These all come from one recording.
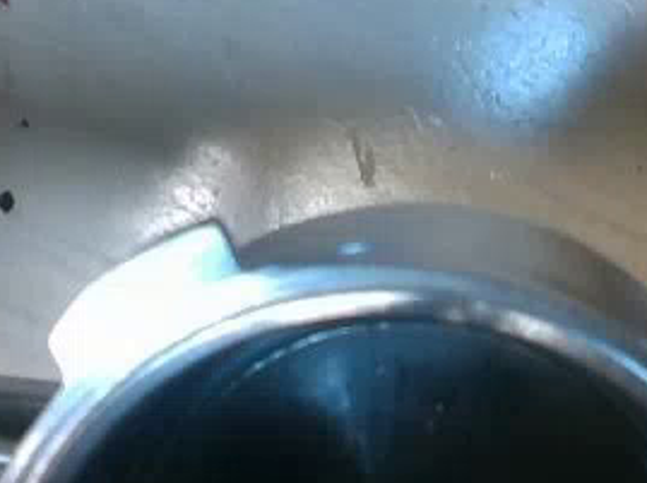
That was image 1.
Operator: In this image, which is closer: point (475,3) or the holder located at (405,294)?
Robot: holder located at (405,294)
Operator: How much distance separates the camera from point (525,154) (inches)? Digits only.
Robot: 9.9
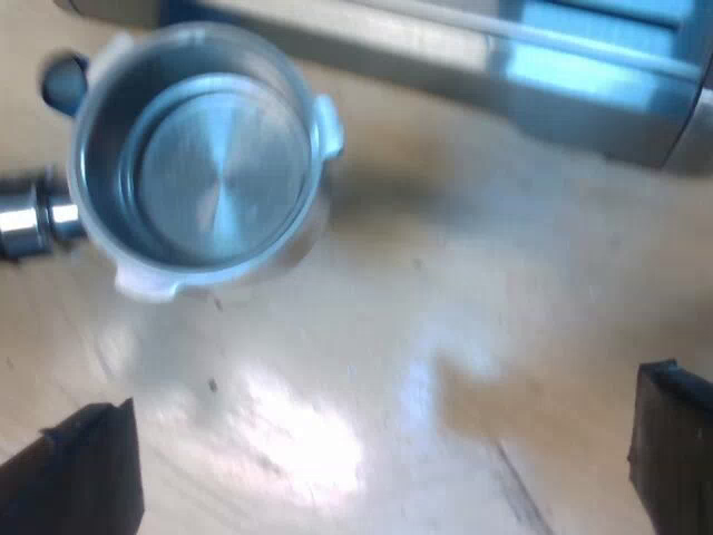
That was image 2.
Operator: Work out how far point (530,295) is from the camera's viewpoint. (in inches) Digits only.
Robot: 11.8
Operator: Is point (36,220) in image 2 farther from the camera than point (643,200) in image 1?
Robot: No
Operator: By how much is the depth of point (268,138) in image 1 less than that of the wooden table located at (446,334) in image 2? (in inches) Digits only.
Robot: 1.8
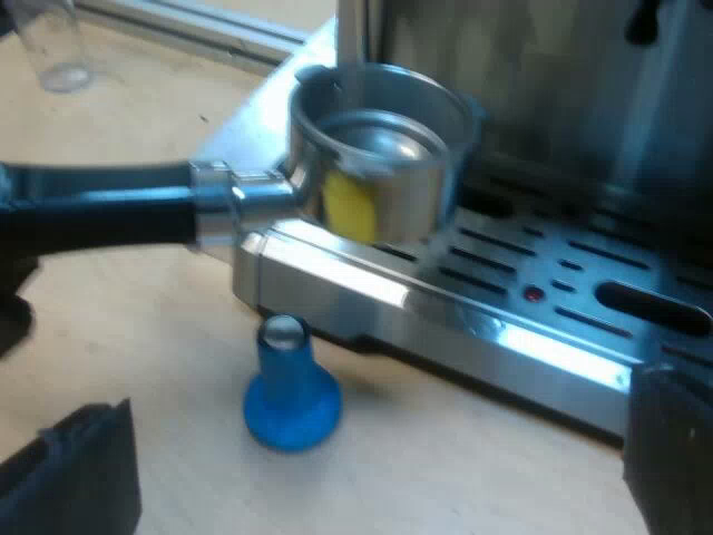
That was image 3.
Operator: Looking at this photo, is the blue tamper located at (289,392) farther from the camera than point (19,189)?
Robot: Yes
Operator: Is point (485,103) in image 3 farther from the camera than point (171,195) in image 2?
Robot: Yes
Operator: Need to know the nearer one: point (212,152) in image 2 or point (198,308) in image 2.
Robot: point (212,152) in image 2
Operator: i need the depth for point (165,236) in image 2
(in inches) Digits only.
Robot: 7.6
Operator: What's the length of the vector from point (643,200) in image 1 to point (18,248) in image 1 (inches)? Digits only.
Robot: 4.6
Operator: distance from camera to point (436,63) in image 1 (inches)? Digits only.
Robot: 9.9
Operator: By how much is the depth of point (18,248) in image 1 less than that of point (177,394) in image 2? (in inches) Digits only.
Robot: 2.3
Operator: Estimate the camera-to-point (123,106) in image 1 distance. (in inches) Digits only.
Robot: 10.6
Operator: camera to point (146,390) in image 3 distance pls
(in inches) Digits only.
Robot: 14.4
